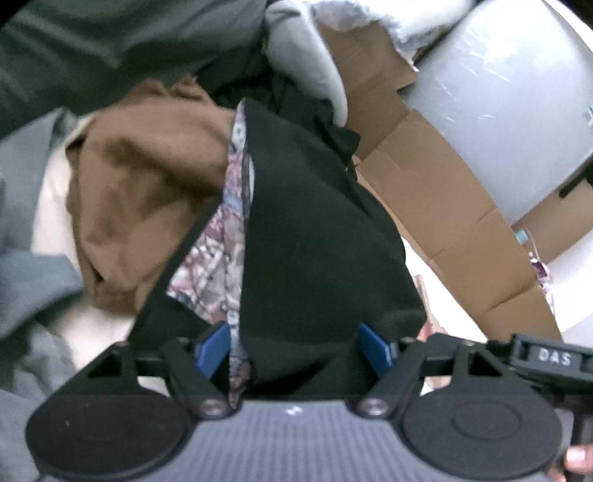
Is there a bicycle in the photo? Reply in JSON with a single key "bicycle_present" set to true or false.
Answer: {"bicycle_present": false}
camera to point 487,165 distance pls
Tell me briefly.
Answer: Around 0.504 m.
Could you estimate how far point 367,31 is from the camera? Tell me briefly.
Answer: Estimated at 0.448 m.
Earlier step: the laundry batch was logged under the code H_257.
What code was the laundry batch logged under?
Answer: H_257
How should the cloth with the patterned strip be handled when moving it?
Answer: Grip it firmly by a thick fold and lift slowly so it doesn't snag on the other fabric.
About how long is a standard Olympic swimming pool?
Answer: 50 metres
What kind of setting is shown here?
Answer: A cluttered pile of fabric items
